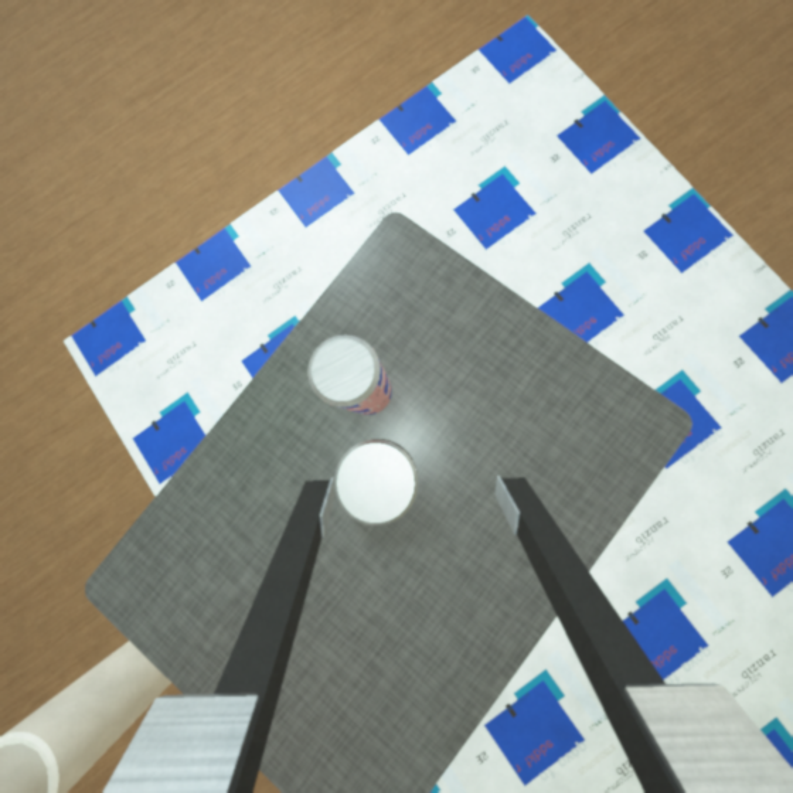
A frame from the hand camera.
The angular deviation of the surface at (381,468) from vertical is 90°.
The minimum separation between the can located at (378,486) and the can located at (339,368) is 1 in.
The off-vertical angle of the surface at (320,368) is 89°.
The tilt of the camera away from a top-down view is 7°.
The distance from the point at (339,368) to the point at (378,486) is 6 in.
